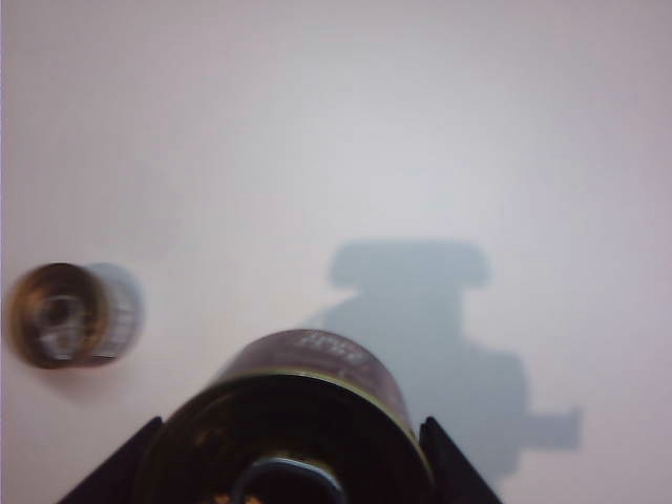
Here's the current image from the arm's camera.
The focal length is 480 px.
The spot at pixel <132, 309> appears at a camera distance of 28 cm.
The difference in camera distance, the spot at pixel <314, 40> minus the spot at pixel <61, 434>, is 4 cm.
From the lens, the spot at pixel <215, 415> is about 8 cm away.
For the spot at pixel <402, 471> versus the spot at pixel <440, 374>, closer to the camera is the spot at pixel <402, 471>.
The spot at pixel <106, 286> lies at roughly 26 cm from the camera.
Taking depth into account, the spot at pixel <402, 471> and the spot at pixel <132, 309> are 24 cm apart.
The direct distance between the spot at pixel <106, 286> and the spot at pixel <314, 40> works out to 20 cm.
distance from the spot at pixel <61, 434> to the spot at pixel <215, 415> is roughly 24 cm
